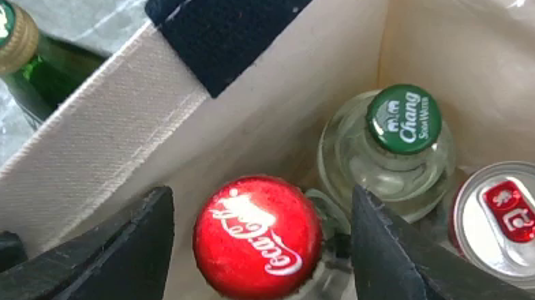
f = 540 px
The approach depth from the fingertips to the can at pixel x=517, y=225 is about 3cm.
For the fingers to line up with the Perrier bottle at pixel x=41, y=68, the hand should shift 9cm left.
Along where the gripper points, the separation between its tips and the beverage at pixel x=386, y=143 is 4cm.
